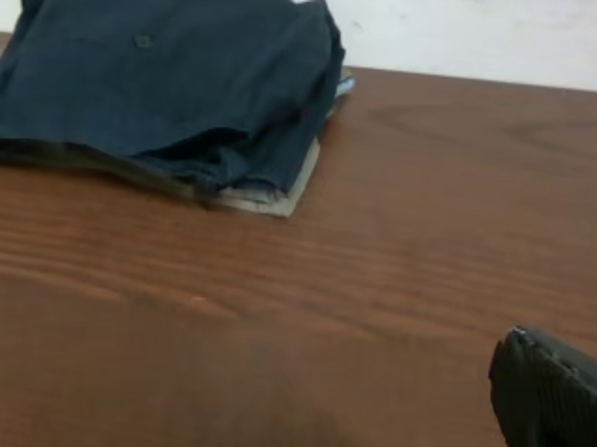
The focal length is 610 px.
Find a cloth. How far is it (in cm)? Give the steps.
Location: (165, 70)
Edges: (6, 48), (333, 103)
Apparent span = √((333 - 6)² + (103 - 48)²) = 332 px
True span ≈ 25.3 cm
Depth = focal length · true span / apparent span = 610 · 25.3 / 332 = 46.5 cm
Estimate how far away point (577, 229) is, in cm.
39.9
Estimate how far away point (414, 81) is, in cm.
58.7
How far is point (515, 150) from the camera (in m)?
0.483
